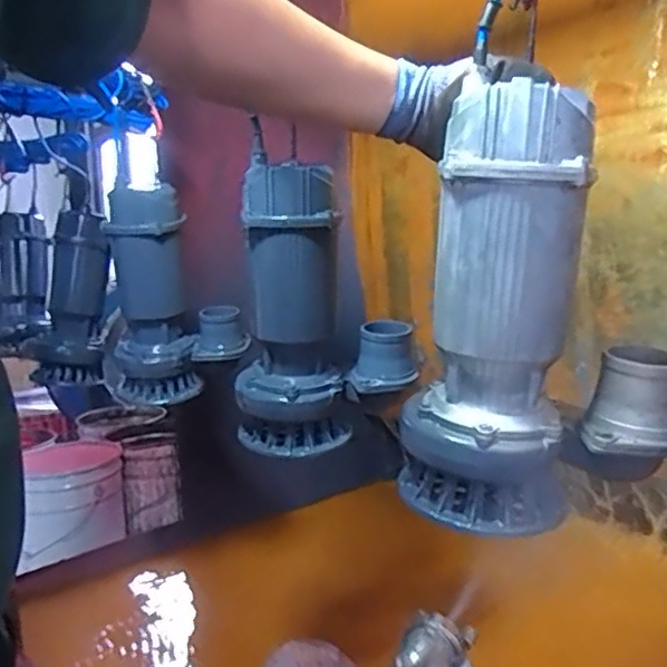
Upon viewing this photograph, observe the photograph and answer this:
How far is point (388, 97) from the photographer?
1.944ft

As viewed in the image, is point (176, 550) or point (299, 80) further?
point (176, 550)

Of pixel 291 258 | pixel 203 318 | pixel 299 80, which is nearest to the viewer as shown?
pixel 299 80

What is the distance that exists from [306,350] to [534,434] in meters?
0.391

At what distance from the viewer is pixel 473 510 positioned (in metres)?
0.598

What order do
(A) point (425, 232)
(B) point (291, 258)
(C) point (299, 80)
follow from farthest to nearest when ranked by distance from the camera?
1. (A) point (425, 232)
2. (B) point (291, 258)
3. (C) point (299, 80)

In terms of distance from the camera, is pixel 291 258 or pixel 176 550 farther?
pixel 176 550

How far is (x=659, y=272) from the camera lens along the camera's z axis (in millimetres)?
1281

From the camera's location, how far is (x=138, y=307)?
1.204 metres

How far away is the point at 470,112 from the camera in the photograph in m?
0.553

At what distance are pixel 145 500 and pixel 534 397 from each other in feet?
4.945

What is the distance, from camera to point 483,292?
0.566 m

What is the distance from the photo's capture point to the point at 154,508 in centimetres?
187.0

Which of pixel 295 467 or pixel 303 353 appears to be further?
pixel 295 467

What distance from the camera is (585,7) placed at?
1.330 m

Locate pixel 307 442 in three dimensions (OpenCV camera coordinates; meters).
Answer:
(-0.036, 0.148, 0.913)

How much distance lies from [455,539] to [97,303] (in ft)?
3.466

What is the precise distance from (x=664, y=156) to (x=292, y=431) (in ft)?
2.892

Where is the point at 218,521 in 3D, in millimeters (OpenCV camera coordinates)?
(-304, 495, 1765)

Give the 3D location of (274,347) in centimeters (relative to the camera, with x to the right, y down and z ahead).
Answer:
(-7.9, 1.9, 90.0)

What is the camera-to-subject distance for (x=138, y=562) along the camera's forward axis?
1.683 m

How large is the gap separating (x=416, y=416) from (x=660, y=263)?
0.864m

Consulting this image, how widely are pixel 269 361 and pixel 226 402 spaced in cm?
95.6
